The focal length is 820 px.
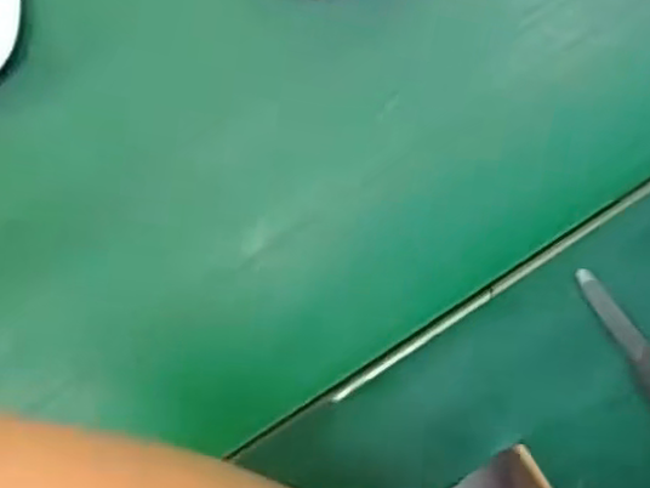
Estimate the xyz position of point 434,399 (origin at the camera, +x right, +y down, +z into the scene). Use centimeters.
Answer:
(4.0, 5.6, 28.6)

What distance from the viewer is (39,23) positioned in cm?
30.6

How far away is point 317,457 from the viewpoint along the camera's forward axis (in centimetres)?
28.5

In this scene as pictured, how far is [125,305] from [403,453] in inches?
4.47

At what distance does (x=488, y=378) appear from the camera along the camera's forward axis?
0.926 ft

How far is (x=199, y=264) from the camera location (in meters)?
0.32

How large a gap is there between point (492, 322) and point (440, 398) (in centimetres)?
3.3

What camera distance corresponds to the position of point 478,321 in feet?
0.92

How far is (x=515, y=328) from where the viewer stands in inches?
10.96

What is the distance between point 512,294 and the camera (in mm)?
279

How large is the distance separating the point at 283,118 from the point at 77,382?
12.1 centimetres

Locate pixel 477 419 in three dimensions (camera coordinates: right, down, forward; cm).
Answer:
(5.5, 6.3, 28.3)

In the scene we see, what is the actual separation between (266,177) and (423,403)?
4.04 inches

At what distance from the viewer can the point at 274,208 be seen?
32.0cm

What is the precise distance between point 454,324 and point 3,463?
150mm

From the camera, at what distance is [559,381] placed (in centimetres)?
27.4

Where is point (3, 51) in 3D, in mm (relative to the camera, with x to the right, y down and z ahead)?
(-99, -59, 300)
